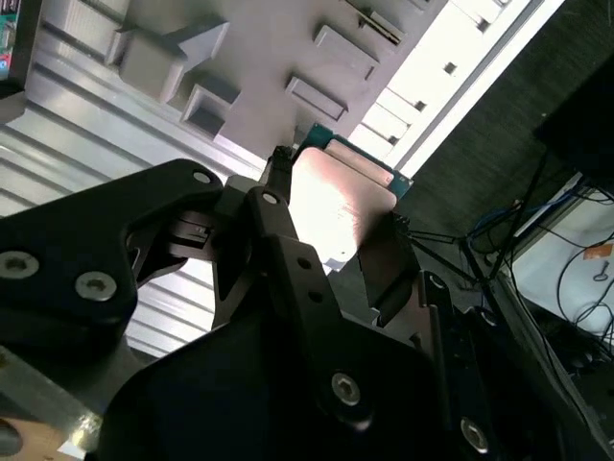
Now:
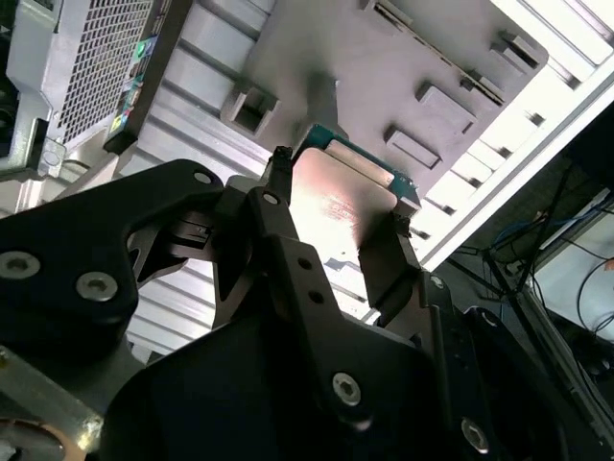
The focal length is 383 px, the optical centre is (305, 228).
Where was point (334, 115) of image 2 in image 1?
[182, 39]
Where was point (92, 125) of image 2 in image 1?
out of view
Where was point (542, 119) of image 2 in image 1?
[454, 66]
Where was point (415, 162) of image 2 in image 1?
[319, 114]
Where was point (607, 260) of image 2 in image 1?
[586, 249]
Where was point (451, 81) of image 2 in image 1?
[349, 22]
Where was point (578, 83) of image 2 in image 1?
[488, 24]
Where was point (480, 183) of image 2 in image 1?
[397, 140]
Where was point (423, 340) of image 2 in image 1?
on the gripper
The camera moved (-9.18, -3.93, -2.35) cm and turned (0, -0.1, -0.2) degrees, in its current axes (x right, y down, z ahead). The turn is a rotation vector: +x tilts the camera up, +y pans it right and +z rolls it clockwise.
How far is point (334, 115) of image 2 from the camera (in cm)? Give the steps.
Match in image 1: (182, 39)
Lens distortion: small
Corrected for the turn = (182, 39) rotated by (0, 0.1, 0.2) degrees = (183, 39)
Shift in x = 183 - 334 = -151 px
Pixels from centre = 183 - 305 = -122 px
Depth = (focal length * move right - pixels from centre * move ahead) / shift = (383 * (-9.18) - (-122) * (-2.35)) / (-151) = (-3515.94 - 286.7) / (-151) = -3802.64 / (-151) = 25.2 cm
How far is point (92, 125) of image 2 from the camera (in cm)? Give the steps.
Match in image 1: out of view, so can't triangulate
Estimated depth: about 27.9 cm
